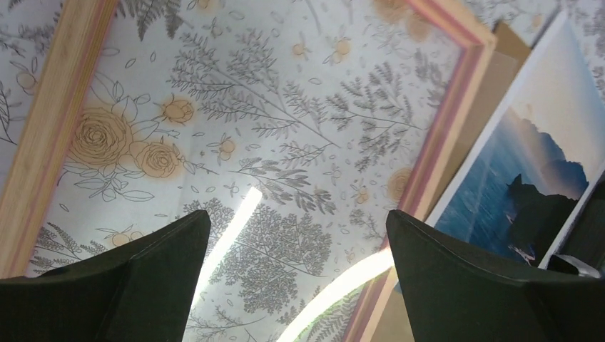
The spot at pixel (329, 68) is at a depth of 0.265 metres.
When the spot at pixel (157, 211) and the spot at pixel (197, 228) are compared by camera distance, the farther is the spot at pixel (157, 211).
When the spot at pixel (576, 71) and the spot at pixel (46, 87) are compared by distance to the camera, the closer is the spot at pixel (46, 87).
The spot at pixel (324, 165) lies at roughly 0.285 metres from the camera.
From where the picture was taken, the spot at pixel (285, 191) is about 0.274 metres away.
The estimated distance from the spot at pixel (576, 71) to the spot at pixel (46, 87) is 0.576 metres.
